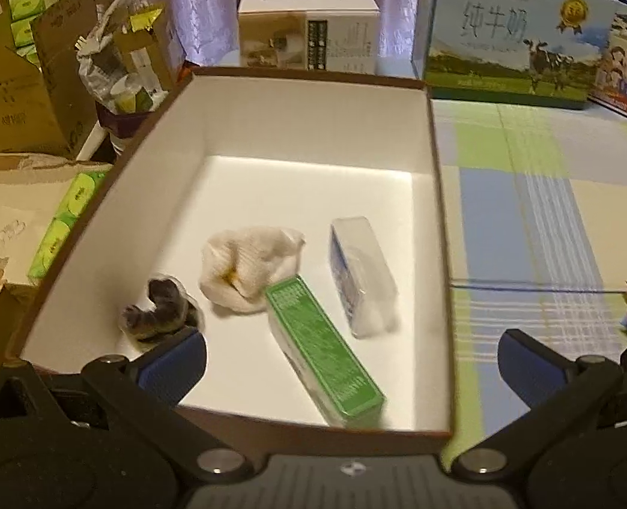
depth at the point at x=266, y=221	44.0 cm
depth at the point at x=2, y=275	74.2 cm
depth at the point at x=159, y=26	93.6 cm
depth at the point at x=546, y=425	6.3 cm
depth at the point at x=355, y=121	44.5 cm
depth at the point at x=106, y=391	8.4 cm
